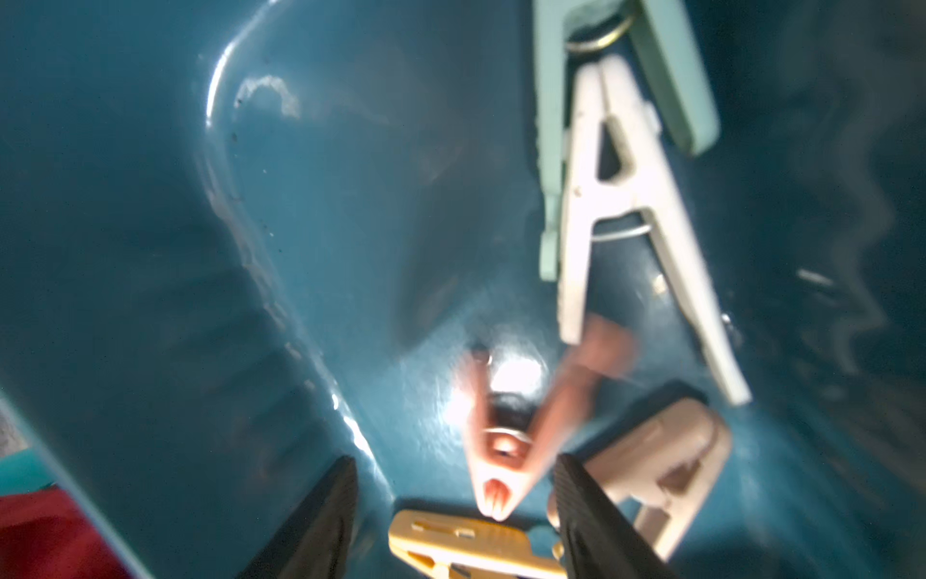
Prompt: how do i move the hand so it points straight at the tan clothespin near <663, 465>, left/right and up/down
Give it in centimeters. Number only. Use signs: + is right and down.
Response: (5.5, -0.9)

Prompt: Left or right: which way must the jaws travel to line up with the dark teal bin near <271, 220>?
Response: left

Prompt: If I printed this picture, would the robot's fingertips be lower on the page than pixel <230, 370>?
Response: yes

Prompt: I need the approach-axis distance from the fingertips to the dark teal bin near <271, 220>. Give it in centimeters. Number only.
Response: 4.5

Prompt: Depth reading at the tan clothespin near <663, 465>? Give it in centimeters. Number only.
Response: 8.7

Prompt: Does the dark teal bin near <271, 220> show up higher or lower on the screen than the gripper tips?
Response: higher

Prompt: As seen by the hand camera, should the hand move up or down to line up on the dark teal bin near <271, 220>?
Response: up

